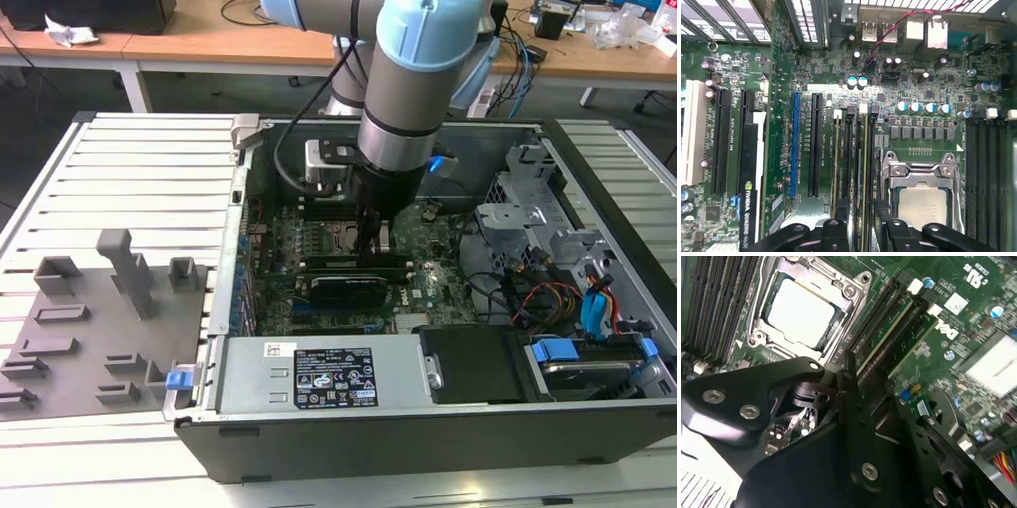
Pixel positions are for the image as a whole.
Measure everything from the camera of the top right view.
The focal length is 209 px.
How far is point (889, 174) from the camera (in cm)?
18.7
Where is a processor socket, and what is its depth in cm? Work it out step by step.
Location: (922, 202)
Endpoints: (878, 188), (960, 192)
Apparent size = √((960 - 878)² + (192 - 188)²) = 82 px
Physical size ≈ 7.8 cm
Depth = focal length × physical size / apparent size = 209 × 7.8 / 82 = 19.9 cm
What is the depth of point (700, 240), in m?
0.176
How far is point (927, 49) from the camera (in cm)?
17.2
